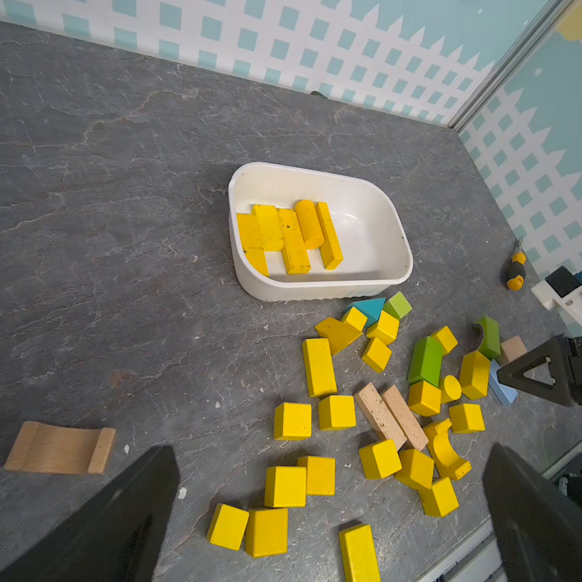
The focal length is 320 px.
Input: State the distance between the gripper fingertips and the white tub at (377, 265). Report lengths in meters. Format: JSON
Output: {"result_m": 0.421}
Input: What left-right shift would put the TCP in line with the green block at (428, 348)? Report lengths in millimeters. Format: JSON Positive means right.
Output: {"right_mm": 139}
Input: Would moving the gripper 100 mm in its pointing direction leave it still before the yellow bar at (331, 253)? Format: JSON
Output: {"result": true}
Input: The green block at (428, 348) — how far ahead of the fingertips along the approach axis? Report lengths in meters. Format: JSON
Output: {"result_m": 0.296}
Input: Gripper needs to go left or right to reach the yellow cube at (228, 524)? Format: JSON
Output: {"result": "left"}
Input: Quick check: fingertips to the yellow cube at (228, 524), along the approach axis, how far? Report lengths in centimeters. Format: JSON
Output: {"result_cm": 9.0}
